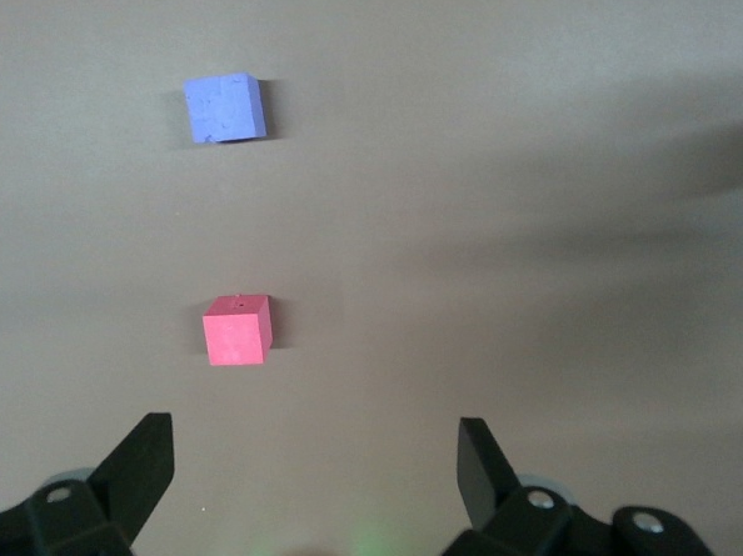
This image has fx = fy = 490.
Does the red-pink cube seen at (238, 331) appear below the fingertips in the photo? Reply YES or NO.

NO.

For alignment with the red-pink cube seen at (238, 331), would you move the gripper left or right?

Left.

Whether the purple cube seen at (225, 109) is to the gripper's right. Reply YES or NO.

NO.

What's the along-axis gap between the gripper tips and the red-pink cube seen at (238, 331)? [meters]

About 0.352 m.

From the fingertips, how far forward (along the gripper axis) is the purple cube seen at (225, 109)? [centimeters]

About 31.1 cm.

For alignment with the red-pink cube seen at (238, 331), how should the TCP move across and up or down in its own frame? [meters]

Left by 0.106 m, down by 0.044 m.

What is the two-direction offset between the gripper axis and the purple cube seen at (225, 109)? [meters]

Left by 0.105 m, up by 0.180 m.

